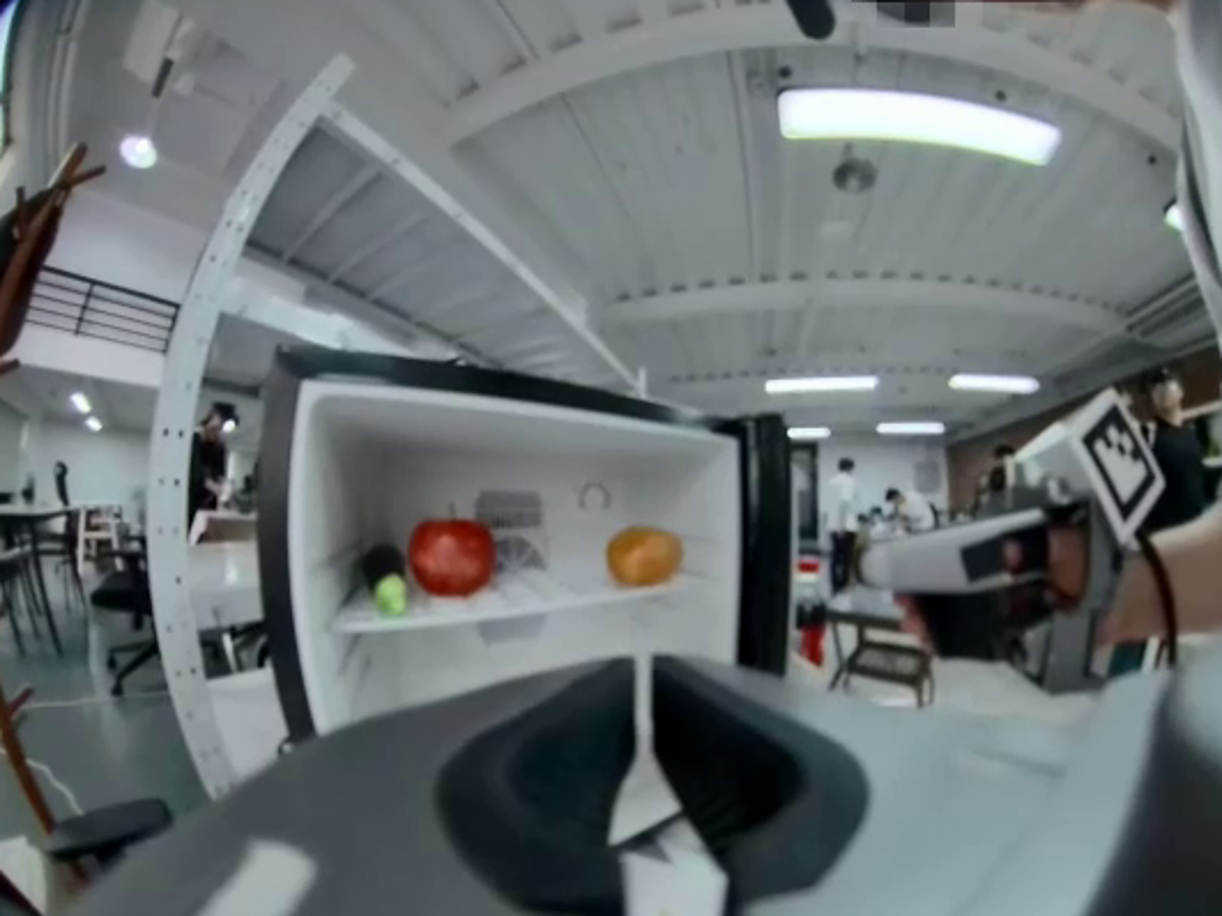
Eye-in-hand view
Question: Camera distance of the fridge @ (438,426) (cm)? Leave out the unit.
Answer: 26.3

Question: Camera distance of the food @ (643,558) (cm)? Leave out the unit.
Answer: 33.5

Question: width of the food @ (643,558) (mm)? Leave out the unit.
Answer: 77

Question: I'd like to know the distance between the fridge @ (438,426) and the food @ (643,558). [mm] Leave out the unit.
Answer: 220

